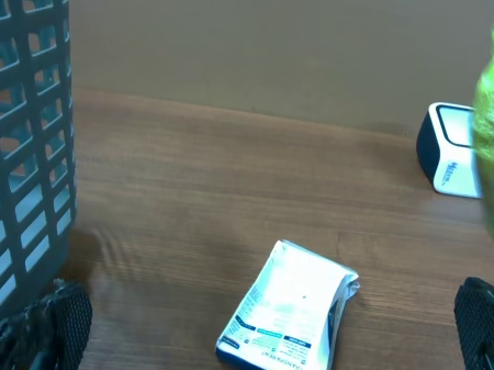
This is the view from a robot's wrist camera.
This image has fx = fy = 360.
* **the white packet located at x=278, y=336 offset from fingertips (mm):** 3 to the right / 140 down / 102 forward
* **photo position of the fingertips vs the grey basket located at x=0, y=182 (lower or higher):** lower
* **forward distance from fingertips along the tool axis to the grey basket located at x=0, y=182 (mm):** 96
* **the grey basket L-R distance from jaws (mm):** 146 to the left
